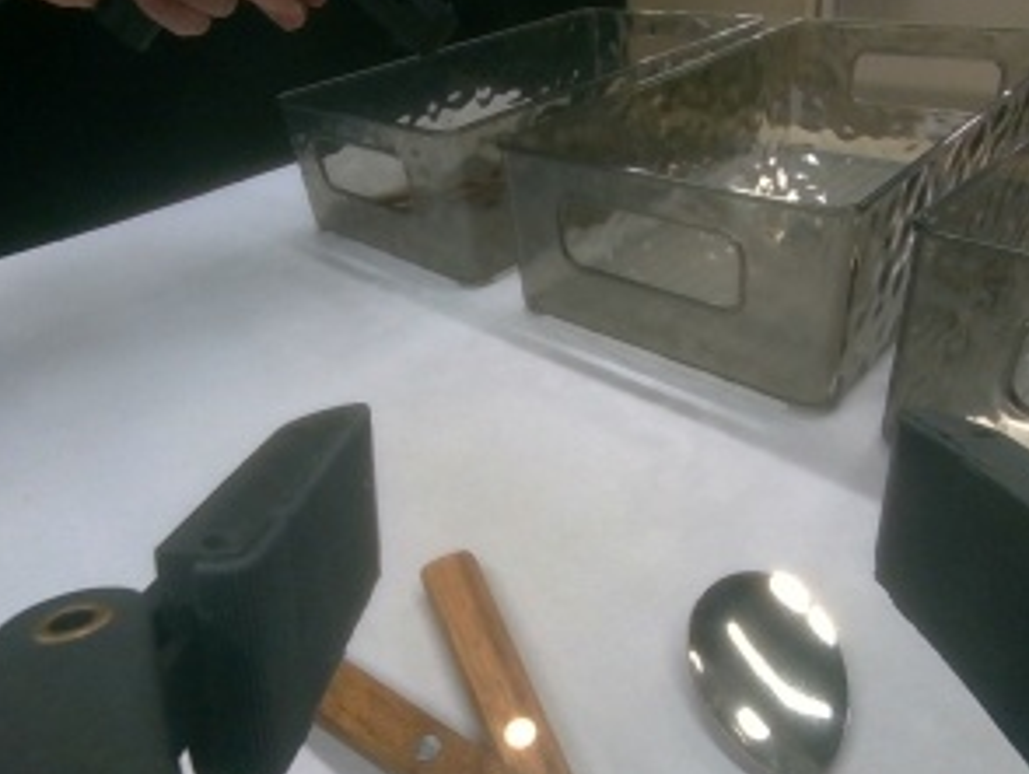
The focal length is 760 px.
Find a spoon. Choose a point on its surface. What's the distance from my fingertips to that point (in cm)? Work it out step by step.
Where the fingertips would meet: at (619, 444), depth ≈ 11.2 cm
Spoon: at (764, 635), depth ≈ 18.6 cm
Forward = object depth − fingertip depth = 18.6 − 11.2 = 7.4 cm
Right of the fingertips ≈ 4.1 cm
Down from the fingertips ≈ 5.1 cm
Distance = √(forward² + right² + down²) = √(7.4² + 4.1² + 5.1²) = 9.9 cm
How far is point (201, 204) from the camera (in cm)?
51.4
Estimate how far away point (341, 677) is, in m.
0.183
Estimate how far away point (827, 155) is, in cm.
47.5
